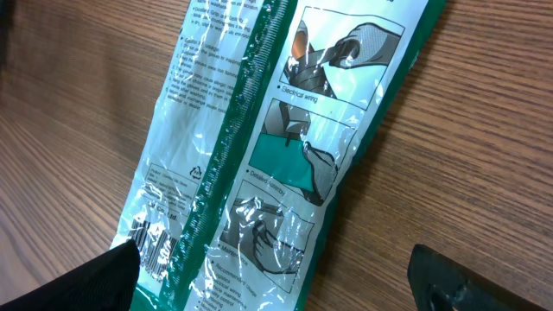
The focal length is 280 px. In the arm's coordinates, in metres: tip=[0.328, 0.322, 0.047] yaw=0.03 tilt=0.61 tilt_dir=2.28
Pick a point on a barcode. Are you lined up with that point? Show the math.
Barcode: pixel (156, 244)
Going straight down, the gripper lands at: (308, 232)
Gap right in the image ≈ -0.100 m
Gap up in the image ≈ -0.019 m
Image right, in the arm's axes = (cos(yaw), sin(yaw)) = (cos(0.03), sin(0.03)) = (1.000, 0.030)
Image up, in the arm's axes = (-sin(yaw), cos(yaw)) = (-0.030, 1.000)
Move = gap right * image right + gap up * image up = -0.100 * (1.000, 0.030) + (-0.019) * (-0.030, 1.000) = (-0.099, -0.022) m
Goal = tip + move = (0.328, 0.322) + (-0.099, -0.022) = (0.229, 0.300) m
Distance to move = sqrt((-0.099)^2 + (-0.022)^2) = 0.101 m
Lined up (within 0.02 m)? 0.101 >= 0.02, so no
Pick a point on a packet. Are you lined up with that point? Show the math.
Packet: pixel (289, 70)
Going straight down, the gripper lands at: (308, 232)
Gap right in the image ≈ -0.012 m
Gap up in the image ≈ 0.079 m
Image right, in the arm's axes = (cos(yaw), sin(yaw)) = (cos(0.03), sin(0.03)) = (1.000, 0.030)
Image up, in the arm's axes = (-sin(yaw), cos(yaw)) = (-0.030, 1.000)
Move = gap right * image right + gap up * image up = -0.012 * (1.000, 0.030) + 0.079 * (-0.030, 1.000) = (-0.014, 0.079) m
Goal = tip + move = (0.328, 0.322) + (-0.014, 0.079) = (0.314, 0.401) m
Distance to move = sqrt((-0.014)^2 + 0.079^2) = 0.080 m
Lined up (within 0.02 m)? 0.080 >= 0.02, so no
